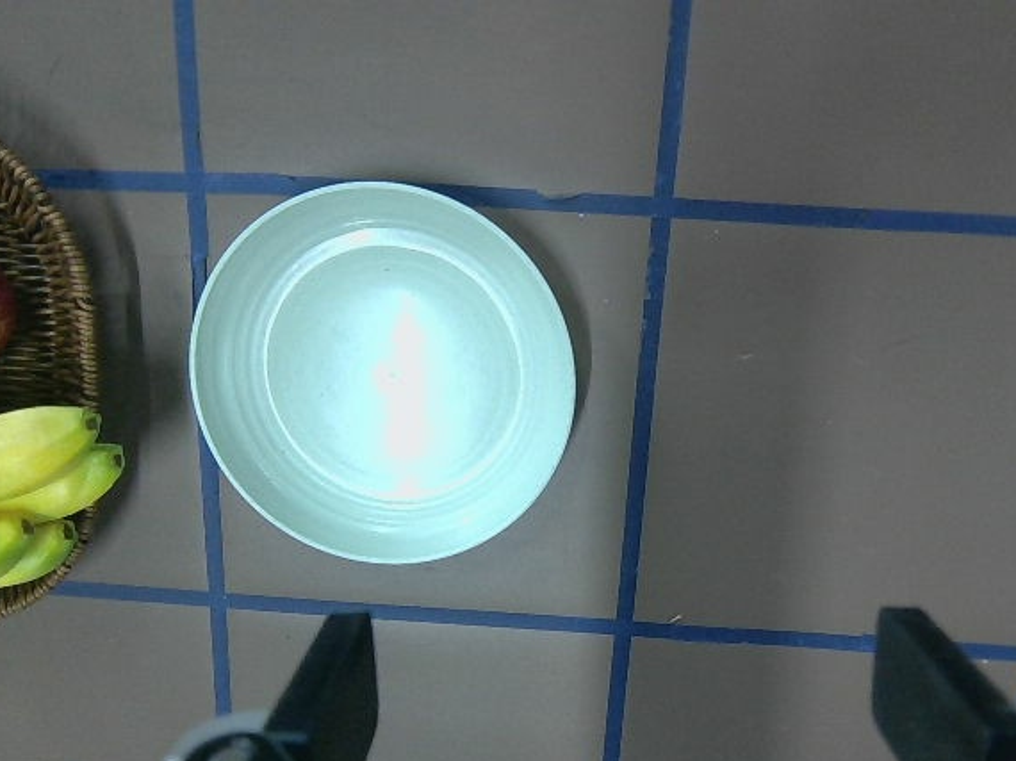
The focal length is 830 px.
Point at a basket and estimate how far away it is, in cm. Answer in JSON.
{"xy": [57, 268], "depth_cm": 42.2}
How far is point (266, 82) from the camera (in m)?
0.41
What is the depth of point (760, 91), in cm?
40.4
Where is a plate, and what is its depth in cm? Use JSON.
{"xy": [385, 371], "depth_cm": 44.0}
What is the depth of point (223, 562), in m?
0.48
